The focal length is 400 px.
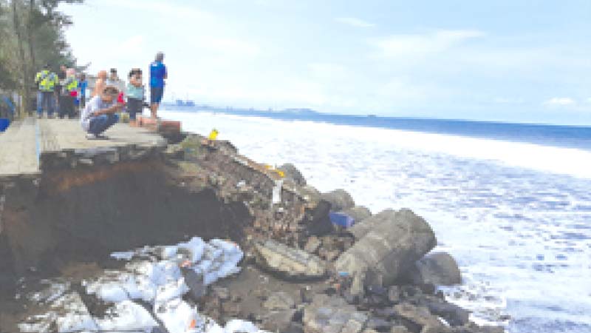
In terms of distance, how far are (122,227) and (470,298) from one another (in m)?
7.00

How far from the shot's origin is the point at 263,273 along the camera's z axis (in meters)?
7.14

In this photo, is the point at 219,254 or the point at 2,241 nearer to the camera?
the point at 2,241

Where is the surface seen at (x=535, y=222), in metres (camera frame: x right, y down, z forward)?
(8.48, 1.97, 14.07)

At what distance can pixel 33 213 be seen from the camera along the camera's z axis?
18.3 feet

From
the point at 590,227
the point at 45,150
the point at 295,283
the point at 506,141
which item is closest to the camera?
the point at 45,150

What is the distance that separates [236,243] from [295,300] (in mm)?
1785

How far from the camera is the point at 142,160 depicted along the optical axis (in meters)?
7.46

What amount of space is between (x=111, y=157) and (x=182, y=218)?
1760 mm

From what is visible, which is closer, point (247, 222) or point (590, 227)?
point (247, 222)

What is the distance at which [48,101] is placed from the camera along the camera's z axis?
1358 centimetres

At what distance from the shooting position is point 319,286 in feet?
23.2

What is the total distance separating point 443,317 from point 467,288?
1911mm

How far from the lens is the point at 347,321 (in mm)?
5676

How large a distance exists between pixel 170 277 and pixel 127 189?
2253 millimetres

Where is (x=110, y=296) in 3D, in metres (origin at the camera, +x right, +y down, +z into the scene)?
(-2.24, 1.57, 4.81)

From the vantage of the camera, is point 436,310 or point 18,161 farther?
point 436,310

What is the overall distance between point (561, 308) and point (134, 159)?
29.2 feet

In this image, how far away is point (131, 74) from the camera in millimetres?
10656

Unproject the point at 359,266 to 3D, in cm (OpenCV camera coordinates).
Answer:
(124, 194, 772)

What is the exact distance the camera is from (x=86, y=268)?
5.59 metres

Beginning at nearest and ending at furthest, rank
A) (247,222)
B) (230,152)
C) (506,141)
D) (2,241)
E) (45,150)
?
(2,241) < (45,150) < (247,222) < (230,152) < (506,141)

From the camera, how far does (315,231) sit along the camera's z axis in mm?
8672
